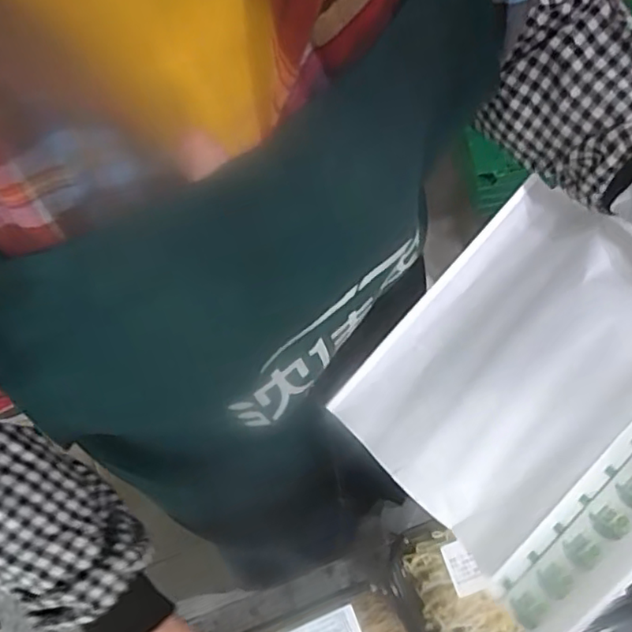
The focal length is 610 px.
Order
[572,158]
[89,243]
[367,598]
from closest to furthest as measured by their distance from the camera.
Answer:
[89,243], [572,158], [367,598]

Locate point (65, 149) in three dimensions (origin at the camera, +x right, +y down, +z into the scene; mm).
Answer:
(-68, -45, 197)

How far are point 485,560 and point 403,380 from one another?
0.428 feet

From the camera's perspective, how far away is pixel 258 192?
241 millimetres

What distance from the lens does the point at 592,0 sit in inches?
13.53

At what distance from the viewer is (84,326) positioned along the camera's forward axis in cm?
24.0

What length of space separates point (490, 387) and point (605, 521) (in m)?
0.110

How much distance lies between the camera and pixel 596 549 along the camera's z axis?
0.282 metres

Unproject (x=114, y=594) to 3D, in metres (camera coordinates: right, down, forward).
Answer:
(-0.111, 0.158, 0.346)

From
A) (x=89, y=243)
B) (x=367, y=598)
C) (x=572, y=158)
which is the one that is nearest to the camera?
(x=89, y=243)

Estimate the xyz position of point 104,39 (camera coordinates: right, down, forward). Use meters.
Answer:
(-0.052, -0.070, 0.184)

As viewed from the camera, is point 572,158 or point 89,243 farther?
point 572,158

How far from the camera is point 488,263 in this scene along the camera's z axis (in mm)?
409

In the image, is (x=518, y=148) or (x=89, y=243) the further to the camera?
(x=518, y=148)

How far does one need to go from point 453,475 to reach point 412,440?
3.7 cm

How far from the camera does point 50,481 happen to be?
1.235 ft

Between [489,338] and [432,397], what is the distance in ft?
0.175

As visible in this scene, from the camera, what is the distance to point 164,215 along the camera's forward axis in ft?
0.743

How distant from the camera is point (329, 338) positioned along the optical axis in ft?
1.066

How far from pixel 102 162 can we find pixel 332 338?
15.4cm

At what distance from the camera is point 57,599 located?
0.344 m

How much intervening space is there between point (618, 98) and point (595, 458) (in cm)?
20.0
